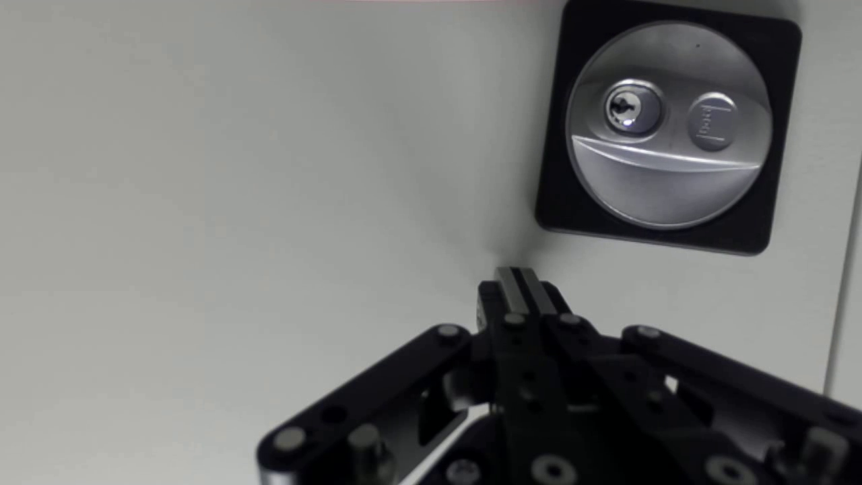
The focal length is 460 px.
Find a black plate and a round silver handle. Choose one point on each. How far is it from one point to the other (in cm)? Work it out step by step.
Black plate: at (747, 225), depth ~ 17.5 cm
Round silver handle: at (666, 128), depth ~ 16.4 cm
Gap in the image plane ~ 5.0 cm
Depth gap = 17.5 - 16.4 = 1.1 cm
Distance = sqrt(gap in the image plane**2 + depth gap**2) = sqrt(5.0**2 + 1.1**2) = 5.1 cm
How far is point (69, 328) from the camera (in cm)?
19.2
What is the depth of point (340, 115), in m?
0.17
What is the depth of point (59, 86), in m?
0.18
